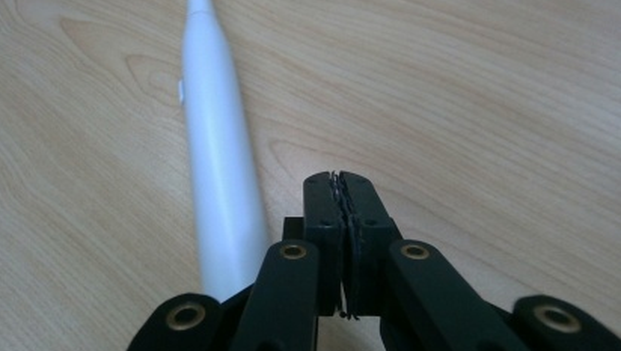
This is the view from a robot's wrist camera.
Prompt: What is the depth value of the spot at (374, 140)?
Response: It's 147 millimeters away.

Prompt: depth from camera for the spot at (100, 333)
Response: About 117 millimeters from the camera.

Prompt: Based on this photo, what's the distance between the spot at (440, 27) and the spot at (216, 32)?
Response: Around 118 millimeters.

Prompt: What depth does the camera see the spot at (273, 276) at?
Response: Looks like 62 millimeters.

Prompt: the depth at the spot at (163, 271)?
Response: Somewhere near 126 millimeters.

